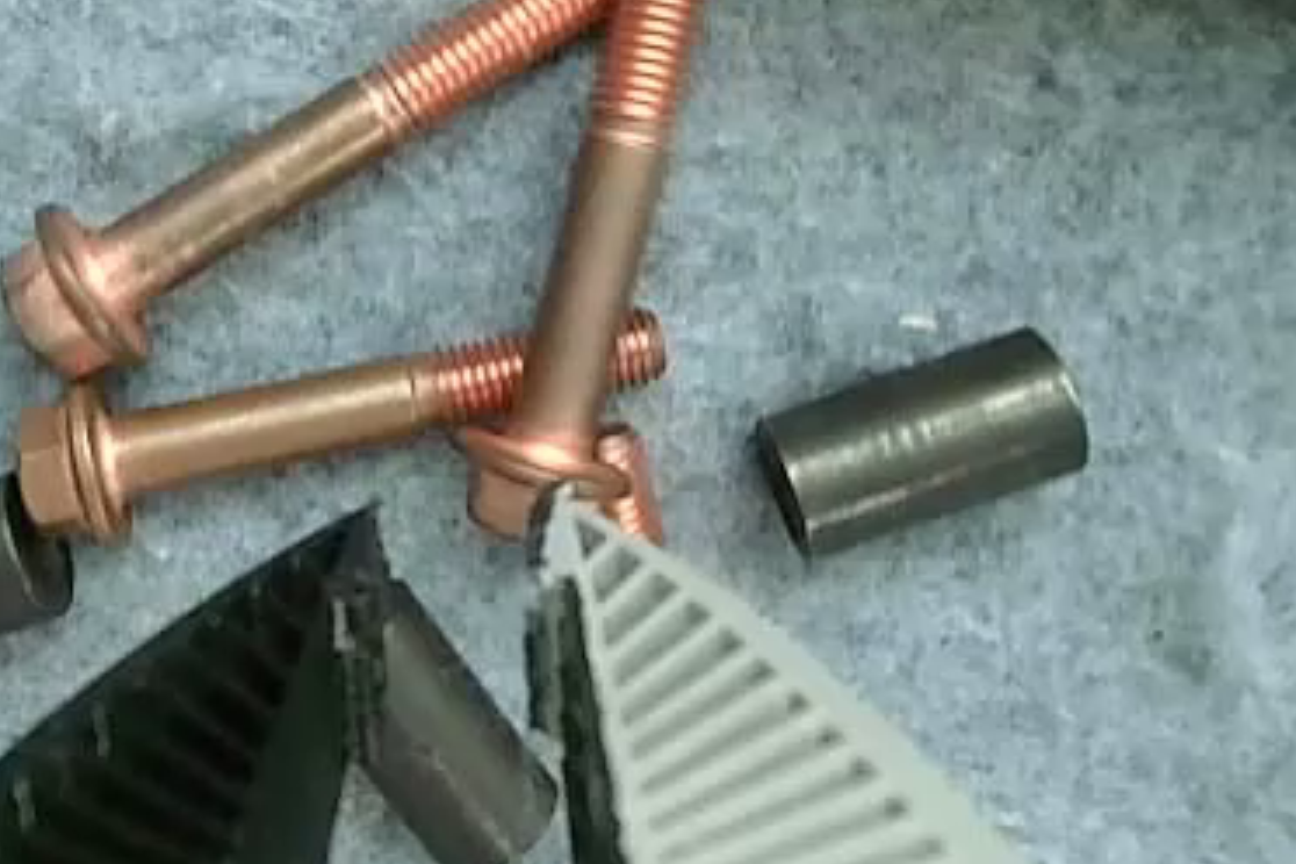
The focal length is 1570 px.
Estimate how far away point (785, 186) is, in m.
0.18
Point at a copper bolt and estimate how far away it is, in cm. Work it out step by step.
Position in the image: (74, 287)
Opposite edges: (15, 322), (552, 55)
Apparent size = sqrt((552 - 15)**2 + (322 - 55)**2) = 600 px
Physical size ~ 6.6 cm
Depth = focal length * physical size / apparent size = 1570 * 6.6 / 600 = 17.3 cm
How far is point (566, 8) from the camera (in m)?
0.17
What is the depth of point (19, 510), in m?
0.18
